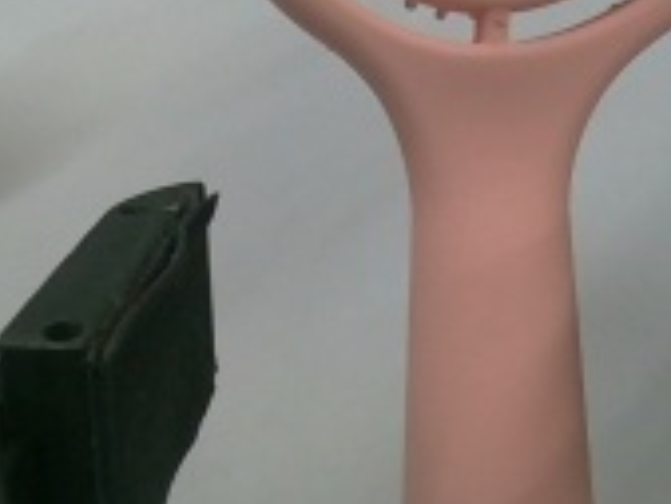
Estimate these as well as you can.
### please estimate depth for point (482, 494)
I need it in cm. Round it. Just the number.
9

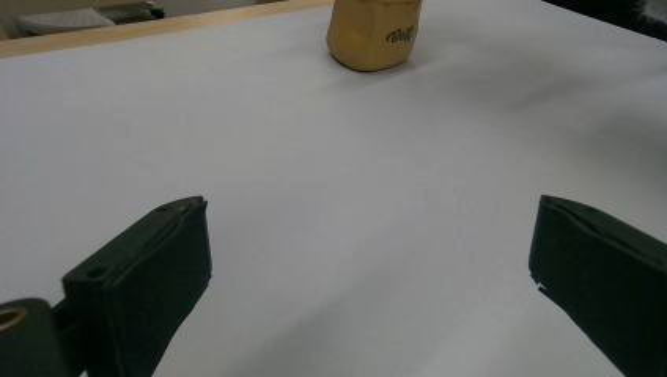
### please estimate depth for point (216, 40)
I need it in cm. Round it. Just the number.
34

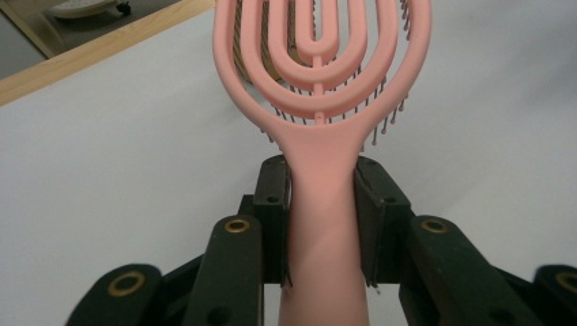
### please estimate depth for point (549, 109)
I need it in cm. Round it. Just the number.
22

